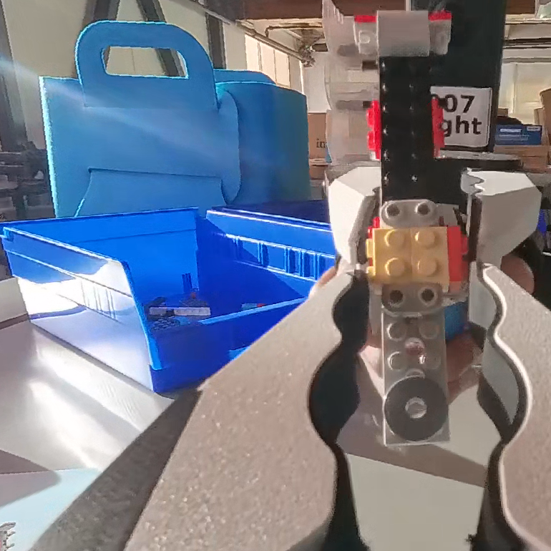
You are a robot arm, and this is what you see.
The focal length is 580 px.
Seen from the camera, pixel column 14, row 522 lies at a depth of twelve inches.
Measured from the camera, the closer of pixel column 363, row 114 and pixel column 48, row 395 is pixel column 48, row 395.
The estimated depth of pixel column 30, row 169 from the camera is one hundred sixty-four inches.
Comparing how far pixel column 436, row 7 and pixel column 245, row 232 are from the camera, the nearer is pixel column 436, row 7.
In this image, the depth of pixel column 230, row 262 is roughly twenty-eight inches.
